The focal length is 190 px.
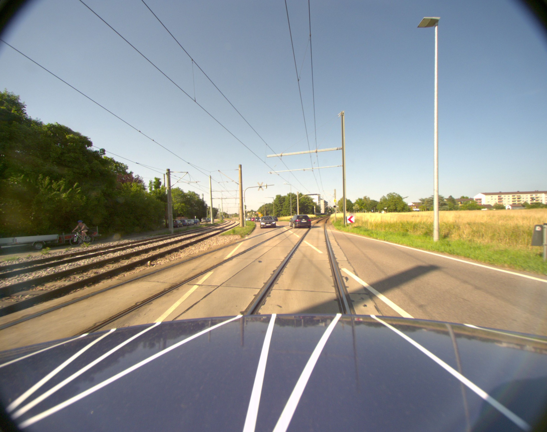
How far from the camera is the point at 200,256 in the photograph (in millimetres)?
8054

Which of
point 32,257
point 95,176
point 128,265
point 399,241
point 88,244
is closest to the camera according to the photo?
point 128,265

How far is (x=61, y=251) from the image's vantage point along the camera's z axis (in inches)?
478

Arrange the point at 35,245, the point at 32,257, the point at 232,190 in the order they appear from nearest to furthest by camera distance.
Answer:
1. the point at 32,257
2. the point at 35,245
3. the point at 232,190

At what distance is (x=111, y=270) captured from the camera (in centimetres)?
704

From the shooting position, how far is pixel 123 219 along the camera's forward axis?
22520 mm

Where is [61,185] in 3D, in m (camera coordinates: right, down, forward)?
(-15.42, -2.38, 13.92)

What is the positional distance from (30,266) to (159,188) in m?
31.3

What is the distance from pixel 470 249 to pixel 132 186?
34.4 m

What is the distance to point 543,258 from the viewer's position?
4795 millimetres

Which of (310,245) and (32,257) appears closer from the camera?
(310,245)

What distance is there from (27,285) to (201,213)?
76309 mm

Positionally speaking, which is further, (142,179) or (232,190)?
(232,190)

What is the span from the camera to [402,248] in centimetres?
752

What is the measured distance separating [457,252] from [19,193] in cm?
2424

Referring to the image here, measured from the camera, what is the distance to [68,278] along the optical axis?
602 cm

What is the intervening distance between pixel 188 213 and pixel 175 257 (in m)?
69.5

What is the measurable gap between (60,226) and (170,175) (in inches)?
453

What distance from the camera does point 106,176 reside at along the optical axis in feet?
65.4

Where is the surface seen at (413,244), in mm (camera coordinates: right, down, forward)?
(5435, 1036, 7531)

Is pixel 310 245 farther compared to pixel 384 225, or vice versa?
pixel 384 225

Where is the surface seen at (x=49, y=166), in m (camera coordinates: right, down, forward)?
(-17.63, -4.05, 15.05)

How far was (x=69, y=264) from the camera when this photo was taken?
7.96 m
